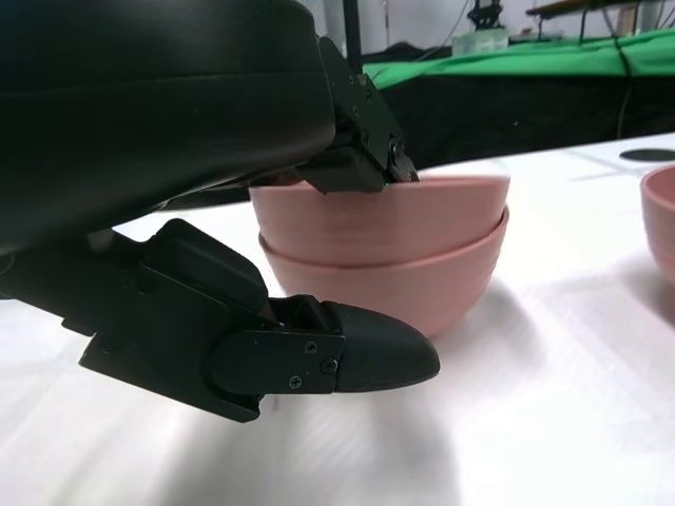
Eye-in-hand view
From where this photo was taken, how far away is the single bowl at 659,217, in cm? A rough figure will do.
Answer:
18 cm
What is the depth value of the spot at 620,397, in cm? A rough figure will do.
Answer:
16 cm
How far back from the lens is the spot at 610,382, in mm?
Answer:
167 mm
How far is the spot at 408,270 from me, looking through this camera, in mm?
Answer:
151 mm
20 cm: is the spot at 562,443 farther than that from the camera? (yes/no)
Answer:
no
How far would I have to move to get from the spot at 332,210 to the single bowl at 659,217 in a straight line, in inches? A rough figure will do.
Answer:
6 in
